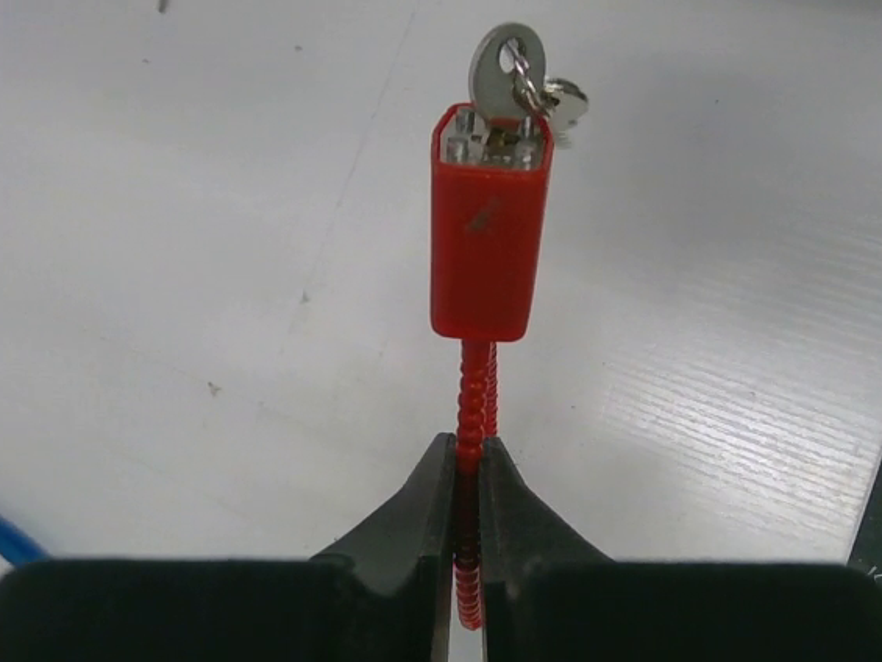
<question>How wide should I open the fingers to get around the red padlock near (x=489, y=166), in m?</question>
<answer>Approx. 0.017 m</answer>
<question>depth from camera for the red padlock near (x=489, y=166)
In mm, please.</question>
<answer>Approx. 88 mm</answer>
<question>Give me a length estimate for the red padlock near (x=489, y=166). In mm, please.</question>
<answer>Approx. 35 mm</answer>
